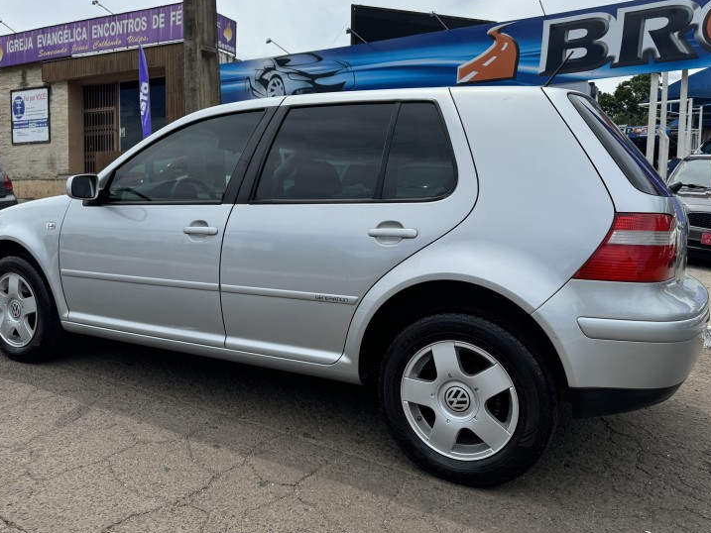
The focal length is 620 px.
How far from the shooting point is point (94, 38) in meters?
18.6

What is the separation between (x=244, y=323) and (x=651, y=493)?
197cm

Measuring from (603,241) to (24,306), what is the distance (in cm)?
350

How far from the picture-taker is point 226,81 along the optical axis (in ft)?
49.8

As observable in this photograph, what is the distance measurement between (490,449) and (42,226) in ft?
9.79

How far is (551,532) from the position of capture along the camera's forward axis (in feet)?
7.73

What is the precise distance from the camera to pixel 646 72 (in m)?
10.5

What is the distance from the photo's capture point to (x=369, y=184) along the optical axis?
2872 mm

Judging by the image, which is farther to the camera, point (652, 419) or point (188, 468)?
point (652, 419)

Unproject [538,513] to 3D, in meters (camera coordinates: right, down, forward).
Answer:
(0.72, 0.97, 2.48)

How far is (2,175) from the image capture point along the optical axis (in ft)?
33.8

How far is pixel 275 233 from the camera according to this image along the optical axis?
2980mm

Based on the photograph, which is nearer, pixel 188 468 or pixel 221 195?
pixel 188 468

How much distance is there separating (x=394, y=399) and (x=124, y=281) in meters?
1.72

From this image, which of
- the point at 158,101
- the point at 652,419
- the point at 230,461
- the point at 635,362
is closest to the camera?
the point at 635,362

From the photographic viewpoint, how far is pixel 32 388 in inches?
144

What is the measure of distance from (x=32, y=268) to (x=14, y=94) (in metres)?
20.1

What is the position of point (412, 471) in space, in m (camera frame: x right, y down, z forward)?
(0.25, 0.91, 2.79)

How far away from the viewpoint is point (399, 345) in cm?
269

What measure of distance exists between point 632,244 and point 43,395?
317cm

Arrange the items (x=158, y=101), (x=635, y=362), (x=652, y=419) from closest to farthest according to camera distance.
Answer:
(x=635, y=362) → (x=652, y=419) → (x=158, y=101)

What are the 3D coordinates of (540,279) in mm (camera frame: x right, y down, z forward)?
(721, 51, 2443)
